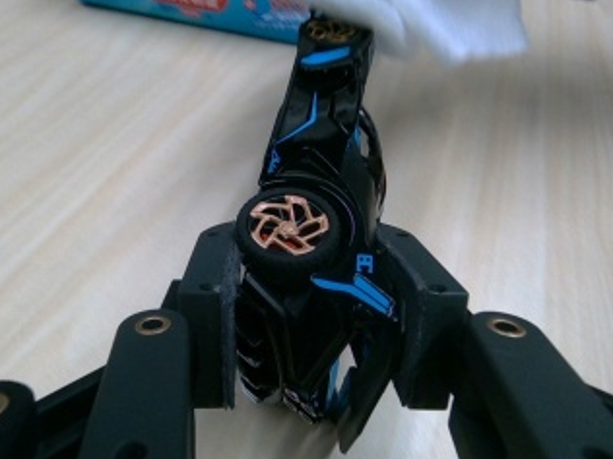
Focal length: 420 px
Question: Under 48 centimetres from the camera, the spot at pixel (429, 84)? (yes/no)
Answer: Yes

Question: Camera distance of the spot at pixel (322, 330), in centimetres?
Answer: 8.2 centimetres from the camera.

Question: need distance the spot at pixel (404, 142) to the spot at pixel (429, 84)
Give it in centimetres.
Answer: Approximately 6.0 centimetres.

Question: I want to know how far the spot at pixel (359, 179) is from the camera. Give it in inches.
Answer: 3.7 inches.

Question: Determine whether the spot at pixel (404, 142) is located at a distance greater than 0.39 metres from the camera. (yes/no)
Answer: No

